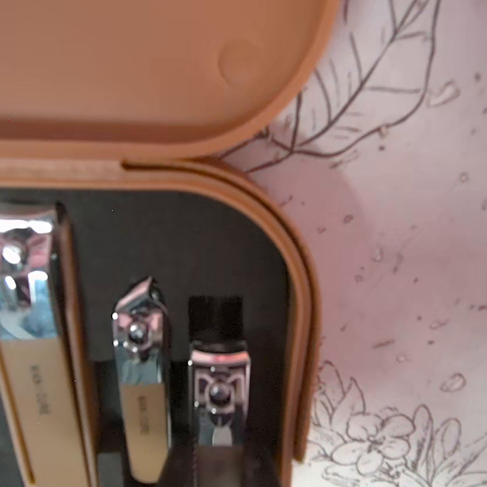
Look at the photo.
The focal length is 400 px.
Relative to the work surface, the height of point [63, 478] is 15 mm.
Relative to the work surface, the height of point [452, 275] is 0 mm.
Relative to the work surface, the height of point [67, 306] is 16 mm.
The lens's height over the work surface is 89 mm.
